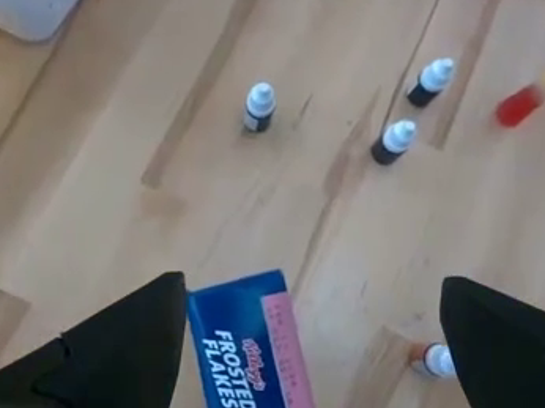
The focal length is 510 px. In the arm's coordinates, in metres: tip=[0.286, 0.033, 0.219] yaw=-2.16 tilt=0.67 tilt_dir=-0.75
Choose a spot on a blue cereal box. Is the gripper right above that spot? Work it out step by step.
Blue cereal box: at (252, 375)
Spot straight below the gripper: (266, 329)
Offset right in the picture ≈ -0.006 m
Offset up in the picture ≈ -0.017 m
Picture right, in the arm's axes = (cos(yaw), sin(yaw)) = (cos(-2.16), sin(-2.16)) = (-0.556, -0.831)
Picture up, in the arm's axes = (-sin(yaw), cos(yaw)) = (0.831, -0.556)
Move = offset right × picture right + offset up × picture up = -0.006 × (-0.556, -0.831) + (-0.017) × (0.831, -0.556) = (-0.011, 0.014) m
Target = tip + move = (0.286, 0.033) + (-0.011, 0.014) = (0.275, 0.047) m
Distance to move = √((-0.011)² + 0.014²) = 0.018 m
Lined up (within 0.02 m)? 0.018 < 0.02, so yes
